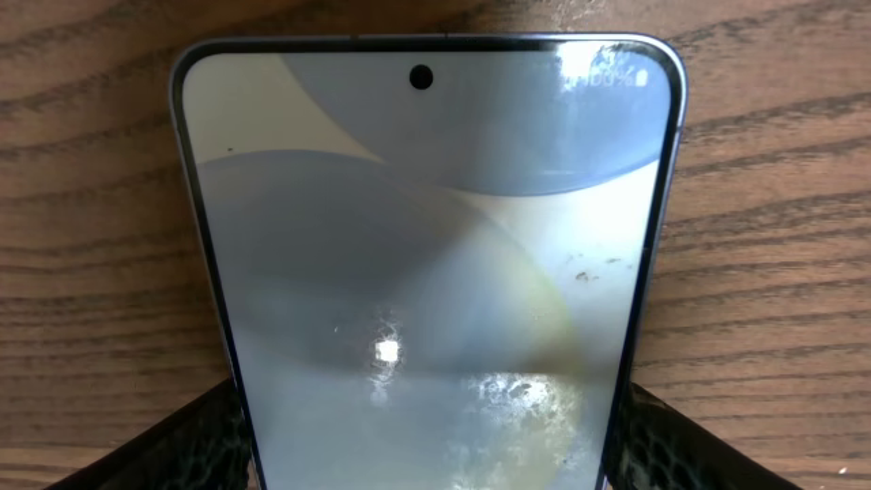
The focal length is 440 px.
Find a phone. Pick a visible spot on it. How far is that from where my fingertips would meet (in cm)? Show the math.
Where the fingertips would meet: pixel (432, 402), depth: about 9.5 cm
Phone: pixel (428, 172), depth: about 6.6 cm
Forward = object depth - fingertip depth = 6.6 - 9.5 = -2.9 cm
Right of the fingertips: about 0.0 cm
Down from the fingertips: about -4.5 cm
Total distance = sqrt(forward^2 + right^2 + down^2) = sqrt((-2.9)^2 + 0.0^2 + (-4.5)^2) = 5.4 cm
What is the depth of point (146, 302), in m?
0.089
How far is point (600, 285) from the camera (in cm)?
7.3
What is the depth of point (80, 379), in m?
0.098
